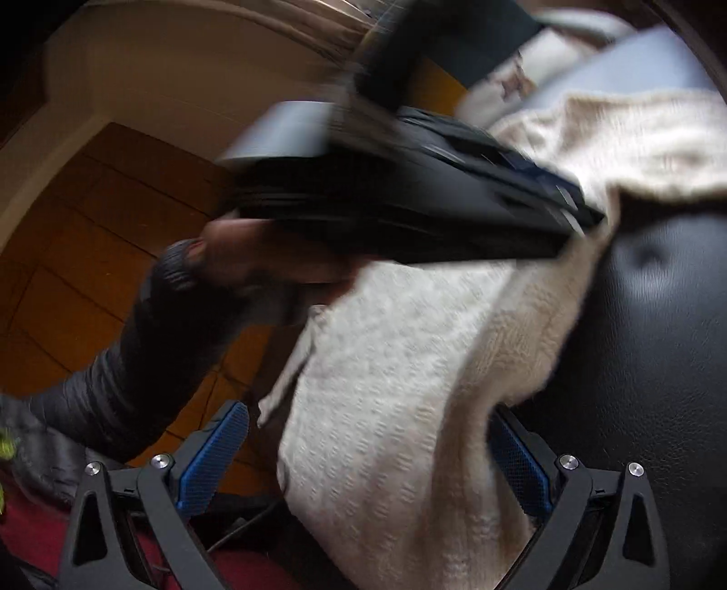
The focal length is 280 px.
How big is the depth gap between the point at (195, 196) and the point at (520, 453)? In inches, please. -> around 54.7 inches
Estimate the camera's range to the point at (358, 145). In inches, please. -> around 2.7 inches
Okay, the point at (497, 476) versus the point at (137, 215): which one's closer to the camera? -> the point at (497, 476)
For this image, determine the depth of the point at (520, 129). In inches, please. -> around 8.9 inches
Give me the depth of the point at (177, 228). In inches, please. -> around 54.3 inches
